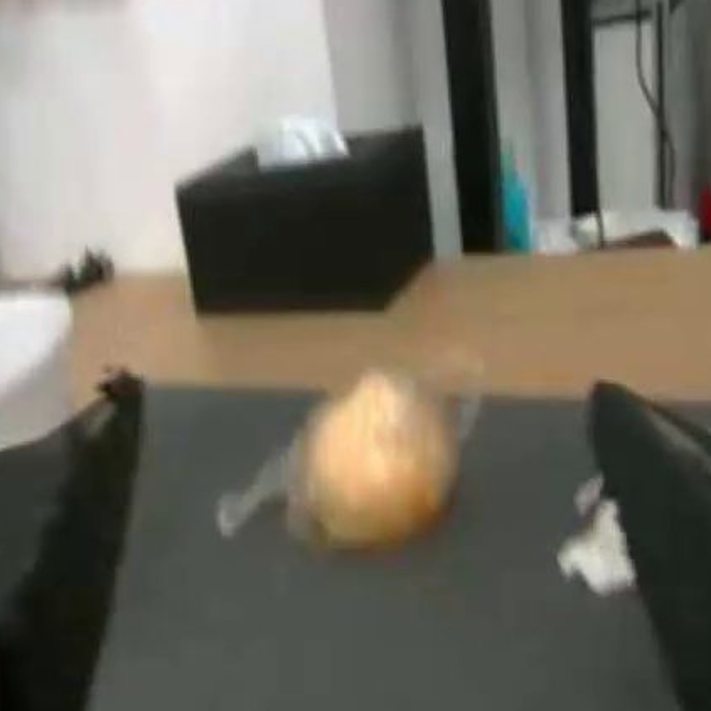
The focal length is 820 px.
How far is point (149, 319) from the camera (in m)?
0.827
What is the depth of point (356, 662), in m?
0.357
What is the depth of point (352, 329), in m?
0.678
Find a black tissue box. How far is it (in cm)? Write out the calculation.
Pixel: (329, 233)
Opposite edges: (186, 246), (428, 214)
Span in pixels = sqrt((428 - 186)^2 + (246 - 214)^2) = 244 px
Real span: about 22.4 cm
Distance from the camera = focal length * real span / span in pixels = 820 * 22.4 / 244 = 75.3 cm
